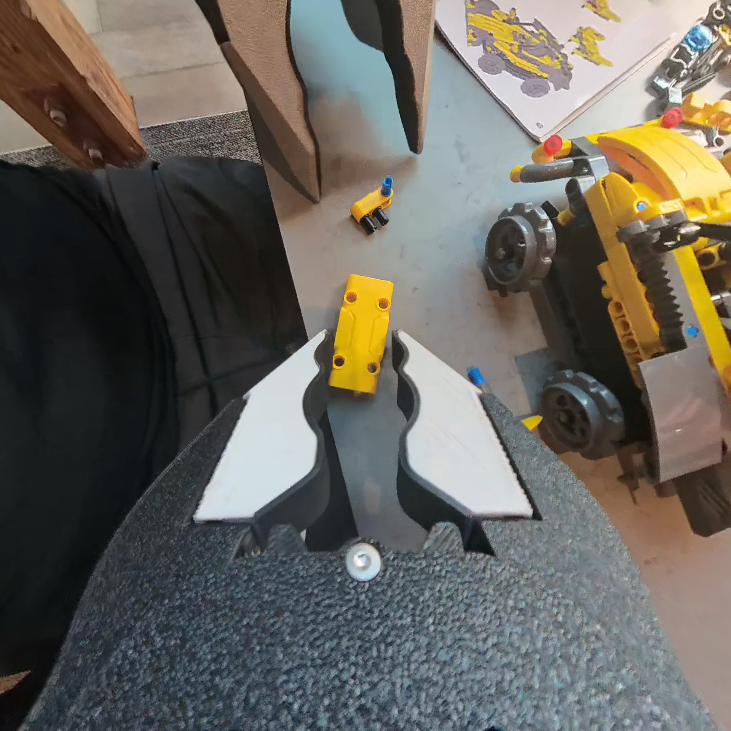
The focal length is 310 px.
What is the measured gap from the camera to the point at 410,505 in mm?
75

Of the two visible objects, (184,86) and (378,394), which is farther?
(184,86)

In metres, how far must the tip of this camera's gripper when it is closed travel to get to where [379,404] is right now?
0.03

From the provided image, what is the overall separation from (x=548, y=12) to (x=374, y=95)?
0.12 meters

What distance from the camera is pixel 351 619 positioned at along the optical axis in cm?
4.5

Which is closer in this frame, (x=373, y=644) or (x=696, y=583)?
(x=373, y=644)

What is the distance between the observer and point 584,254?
0.458 feet

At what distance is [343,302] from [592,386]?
11.3 centimetres

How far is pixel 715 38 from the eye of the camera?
0.19 meters

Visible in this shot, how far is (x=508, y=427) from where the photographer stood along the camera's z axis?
0.276ft

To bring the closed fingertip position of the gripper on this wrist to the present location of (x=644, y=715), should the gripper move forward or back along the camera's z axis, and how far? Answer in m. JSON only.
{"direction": "back", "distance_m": 0.115}

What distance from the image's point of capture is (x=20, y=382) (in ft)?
0.47

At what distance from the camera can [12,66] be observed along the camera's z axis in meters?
0.61

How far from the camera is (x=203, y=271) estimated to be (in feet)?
0.84

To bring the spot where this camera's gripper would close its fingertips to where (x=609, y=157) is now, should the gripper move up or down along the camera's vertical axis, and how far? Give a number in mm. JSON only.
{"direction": "up", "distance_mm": 80}

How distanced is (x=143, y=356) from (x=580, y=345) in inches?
10.12

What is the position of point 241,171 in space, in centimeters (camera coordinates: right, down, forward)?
(-11.8, -18.5, 29.1)

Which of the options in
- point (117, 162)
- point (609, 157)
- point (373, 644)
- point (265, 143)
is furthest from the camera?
point (117, 162)

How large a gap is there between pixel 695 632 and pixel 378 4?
0.32 metres

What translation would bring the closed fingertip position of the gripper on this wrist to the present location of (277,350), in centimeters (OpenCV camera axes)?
(-8.2, 0.0, 13.6)

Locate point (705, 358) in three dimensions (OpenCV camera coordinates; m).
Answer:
(0.111, -0.002, 0.100)

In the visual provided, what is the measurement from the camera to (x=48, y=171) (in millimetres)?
240

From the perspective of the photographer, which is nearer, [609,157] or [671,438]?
[671,438]

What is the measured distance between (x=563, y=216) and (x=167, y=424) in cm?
26.8

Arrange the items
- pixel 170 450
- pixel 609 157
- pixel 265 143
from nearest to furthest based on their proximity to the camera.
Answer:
1. pixel 609 157
2. pixel 265 143
3. pixel 170 450

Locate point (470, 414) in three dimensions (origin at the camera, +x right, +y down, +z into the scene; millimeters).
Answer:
(30, 14, 88)
